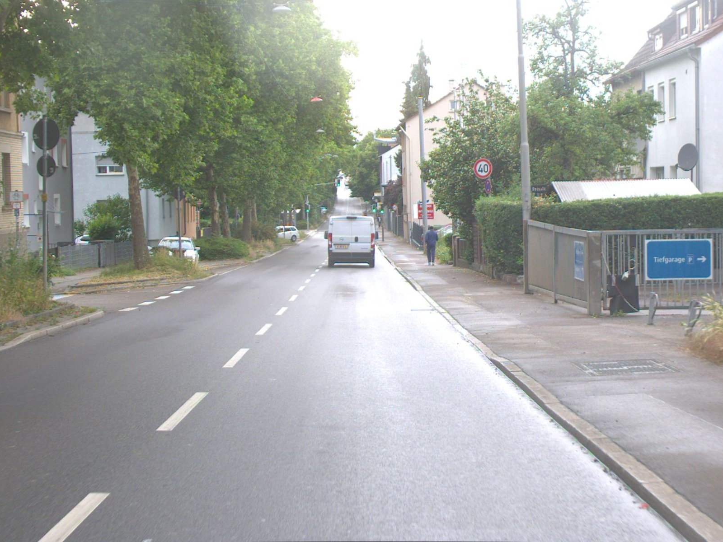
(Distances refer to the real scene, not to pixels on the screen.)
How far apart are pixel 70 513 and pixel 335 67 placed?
67508 millimetres

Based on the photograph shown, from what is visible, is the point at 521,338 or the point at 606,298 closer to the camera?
the point at 521,338

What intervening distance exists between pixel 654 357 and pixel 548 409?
13.7 ft

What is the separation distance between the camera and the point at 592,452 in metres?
11.3

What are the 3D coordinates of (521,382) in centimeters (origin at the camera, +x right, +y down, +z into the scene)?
(171, 119, 1658)

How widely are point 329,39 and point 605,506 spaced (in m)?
68.7

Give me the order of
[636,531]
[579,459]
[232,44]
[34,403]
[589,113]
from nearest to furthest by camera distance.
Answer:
[636,531] → [579,459] → [34,403] → [589,113] → [232,44]

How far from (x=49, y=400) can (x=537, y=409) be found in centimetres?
458

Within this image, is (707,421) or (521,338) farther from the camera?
(521,338)

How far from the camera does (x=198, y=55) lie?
148 feet

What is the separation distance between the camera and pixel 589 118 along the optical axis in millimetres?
45748

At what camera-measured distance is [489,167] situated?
4634 cm

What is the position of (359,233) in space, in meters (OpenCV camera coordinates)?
(-0.06, -1.58, 66.08)

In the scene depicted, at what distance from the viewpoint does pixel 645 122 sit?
49366mm

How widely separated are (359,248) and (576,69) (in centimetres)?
1855

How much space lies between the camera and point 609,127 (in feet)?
149

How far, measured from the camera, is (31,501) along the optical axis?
9.24 metres

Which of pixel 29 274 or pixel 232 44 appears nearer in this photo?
pixel 29 274

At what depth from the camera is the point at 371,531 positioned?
830cm

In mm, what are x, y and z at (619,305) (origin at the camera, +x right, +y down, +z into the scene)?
(4599, 600, 27541)

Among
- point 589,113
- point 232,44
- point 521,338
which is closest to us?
point 521,338

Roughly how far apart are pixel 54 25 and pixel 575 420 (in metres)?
20.7

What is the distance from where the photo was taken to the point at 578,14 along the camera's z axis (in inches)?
1923
